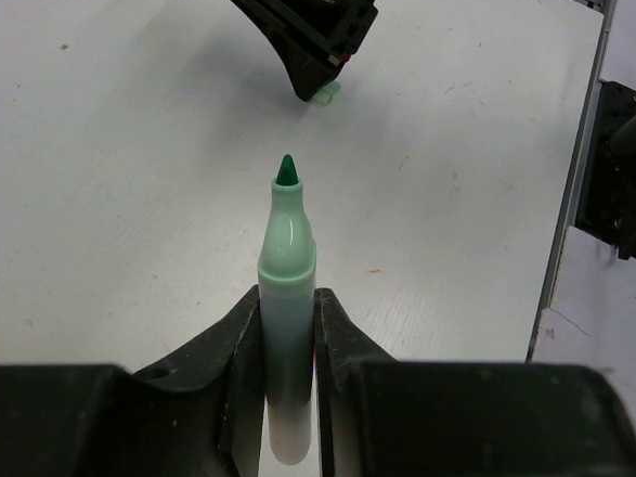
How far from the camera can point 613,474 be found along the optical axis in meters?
0.029

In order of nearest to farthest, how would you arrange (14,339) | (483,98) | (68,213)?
(14,339) → (68,213) → (483,98)

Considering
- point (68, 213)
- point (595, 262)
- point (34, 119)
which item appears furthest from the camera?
point (595, 262)

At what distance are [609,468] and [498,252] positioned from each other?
1.228ft

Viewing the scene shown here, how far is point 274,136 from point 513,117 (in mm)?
250

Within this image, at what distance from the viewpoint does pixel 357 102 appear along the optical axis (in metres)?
0.416

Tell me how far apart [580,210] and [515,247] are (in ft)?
0.273

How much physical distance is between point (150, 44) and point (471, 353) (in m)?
0.397

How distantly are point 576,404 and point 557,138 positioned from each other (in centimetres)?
48.3

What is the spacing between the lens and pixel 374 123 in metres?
0.409

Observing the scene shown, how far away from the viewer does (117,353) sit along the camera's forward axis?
0.291m

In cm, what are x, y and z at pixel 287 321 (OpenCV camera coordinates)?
(-0.8, 2.1, 10.6)

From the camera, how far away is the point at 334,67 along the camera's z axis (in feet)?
1.108

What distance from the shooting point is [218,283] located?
1.061 ft

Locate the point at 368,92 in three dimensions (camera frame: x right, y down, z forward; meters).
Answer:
(0.050, -0.143, 0.423)

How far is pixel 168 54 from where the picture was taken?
0.399 metres

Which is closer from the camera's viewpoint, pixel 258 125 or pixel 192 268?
pixel 192 268

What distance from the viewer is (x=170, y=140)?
364 millimetres

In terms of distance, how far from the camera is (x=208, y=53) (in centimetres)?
40.8

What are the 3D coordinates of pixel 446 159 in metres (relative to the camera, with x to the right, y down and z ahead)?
(0.122, -0.074, 0.407)

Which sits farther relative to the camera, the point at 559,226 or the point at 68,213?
the point at 559,226

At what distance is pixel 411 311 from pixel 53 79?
0.365 metres
